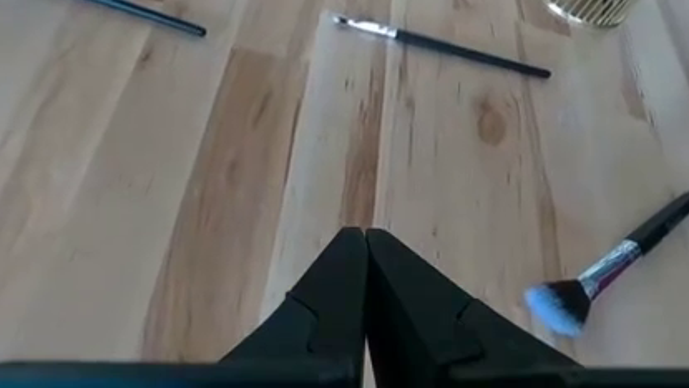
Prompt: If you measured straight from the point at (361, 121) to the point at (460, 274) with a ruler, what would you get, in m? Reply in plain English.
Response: Roughly 0.094 m in a straight line.

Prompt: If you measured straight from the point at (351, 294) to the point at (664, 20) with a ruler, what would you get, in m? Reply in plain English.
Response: Roughly 0.448 m in a straight line.

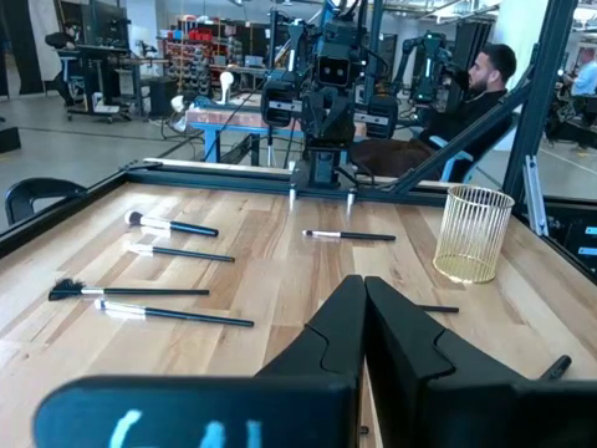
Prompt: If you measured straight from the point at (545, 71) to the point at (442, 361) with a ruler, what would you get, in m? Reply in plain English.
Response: Roughly 0.743 m in a straight line.

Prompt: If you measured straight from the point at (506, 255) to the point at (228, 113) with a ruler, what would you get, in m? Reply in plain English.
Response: Roughly 1.388 m in a straight line.

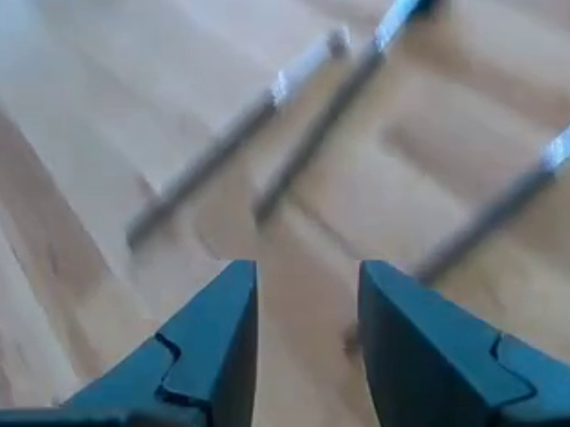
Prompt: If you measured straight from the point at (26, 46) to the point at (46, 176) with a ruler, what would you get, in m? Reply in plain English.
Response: Roughly 0.141 m in a straight line.

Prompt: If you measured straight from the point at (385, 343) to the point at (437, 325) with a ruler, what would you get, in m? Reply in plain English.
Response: Roughly 0.013 m in a straight line.

